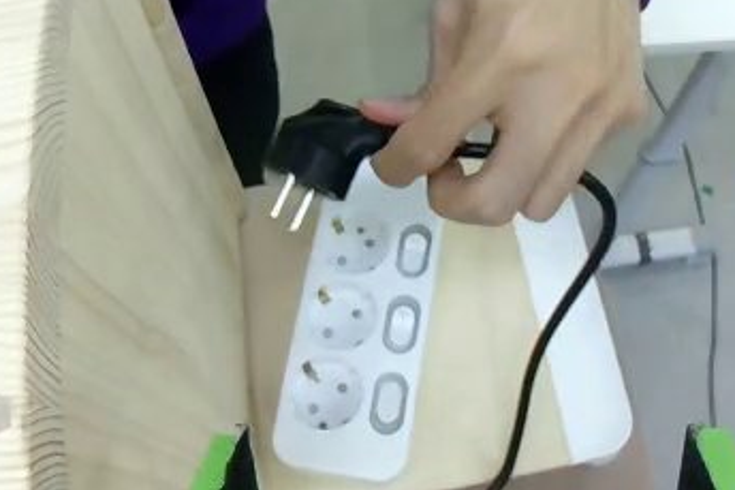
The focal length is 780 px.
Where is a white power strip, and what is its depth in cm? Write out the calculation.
Position in the image: (360, 334)
Opposite edges: (297, 310), (424, 331)
Size in the image = sqrt((424 - 297)^2 + (331 - 310)^2) = 129 px
True size: about 6.7 cm
Distance from the camera = focal length * true size / size in the image = 780 * 6.7 / 129 = 40.5 cm
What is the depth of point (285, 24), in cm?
161.2
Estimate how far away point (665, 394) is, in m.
1.36
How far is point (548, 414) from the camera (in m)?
0.42
